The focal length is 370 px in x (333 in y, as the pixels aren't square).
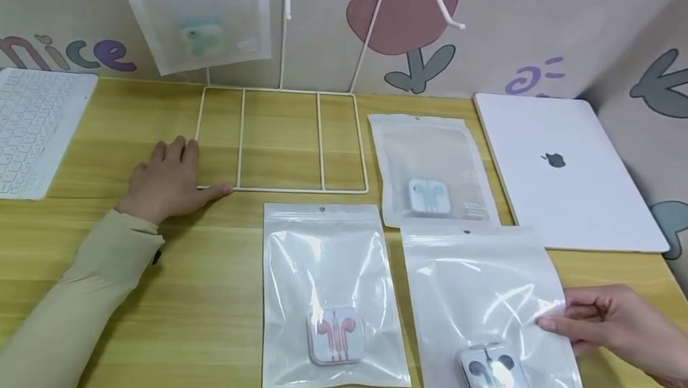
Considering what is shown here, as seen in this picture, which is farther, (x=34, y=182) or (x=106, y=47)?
(x=106, y=47)

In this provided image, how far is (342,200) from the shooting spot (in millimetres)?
532

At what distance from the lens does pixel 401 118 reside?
0.619m

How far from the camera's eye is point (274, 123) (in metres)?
0.567

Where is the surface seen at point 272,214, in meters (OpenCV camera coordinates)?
(-0.096, 0.031, 0.491)

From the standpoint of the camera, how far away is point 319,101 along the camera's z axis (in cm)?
60.7

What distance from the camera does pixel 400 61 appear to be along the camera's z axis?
1.903 ft

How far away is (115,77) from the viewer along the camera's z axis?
52.7 cm

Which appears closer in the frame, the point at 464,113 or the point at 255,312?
the point at 255,312

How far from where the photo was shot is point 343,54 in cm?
54.8

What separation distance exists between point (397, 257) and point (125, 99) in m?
0.479

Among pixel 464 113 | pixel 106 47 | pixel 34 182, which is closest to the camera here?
pixel 34 182

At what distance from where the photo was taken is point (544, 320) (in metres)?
0.442

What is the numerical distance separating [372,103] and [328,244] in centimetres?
29.1

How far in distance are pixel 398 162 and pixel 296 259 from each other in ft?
0.743

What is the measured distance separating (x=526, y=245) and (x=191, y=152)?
435 millimetres

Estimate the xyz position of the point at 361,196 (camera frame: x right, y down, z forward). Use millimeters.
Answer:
(23, 4, 540)

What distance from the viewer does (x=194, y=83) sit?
1.852 ft

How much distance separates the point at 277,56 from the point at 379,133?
20.4 cm

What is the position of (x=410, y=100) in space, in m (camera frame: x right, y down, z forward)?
(0.114, -0.181, 0.647)

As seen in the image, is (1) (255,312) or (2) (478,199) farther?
(2) (478,199)

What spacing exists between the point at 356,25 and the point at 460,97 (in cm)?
26.3

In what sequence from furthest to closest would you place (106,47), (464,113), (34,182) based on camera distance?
(464,113)
(106,47)
(34,182)
